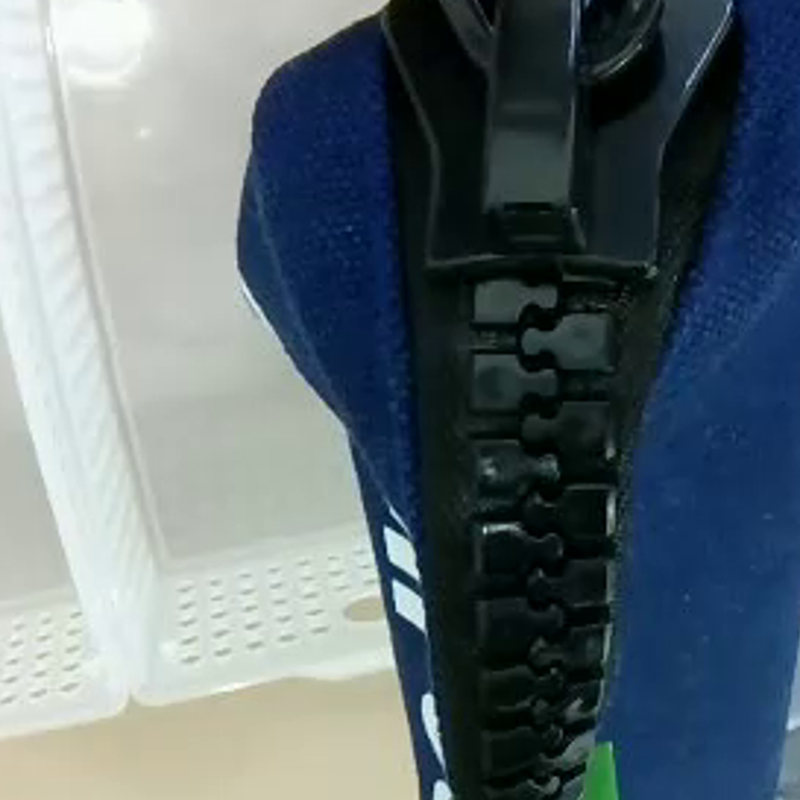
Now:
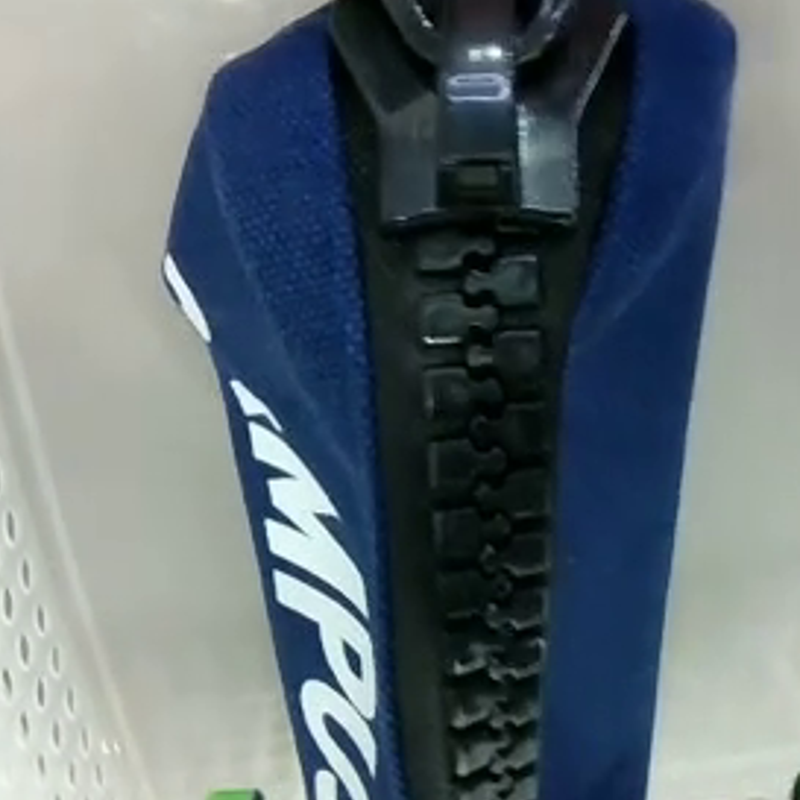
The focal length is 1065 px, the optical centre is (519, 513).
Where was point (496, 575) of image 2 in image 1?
moved
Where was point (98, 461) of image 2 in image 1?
[138, 295]
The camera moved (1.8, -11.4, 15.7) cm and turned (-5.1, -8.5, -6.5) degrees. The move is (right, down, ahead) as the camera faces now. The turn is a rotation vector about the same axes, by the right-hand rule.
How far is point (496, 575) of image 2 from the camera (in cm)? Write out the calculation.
Same point in image 1: it moved, so can't triangulate
Depth: about 12.7 cm
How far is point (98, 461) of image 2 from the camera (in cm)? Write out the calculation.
Same point in image 1: (138, 295)
Lens distortion: too large to triangulate
Depth: about 21.6 cm
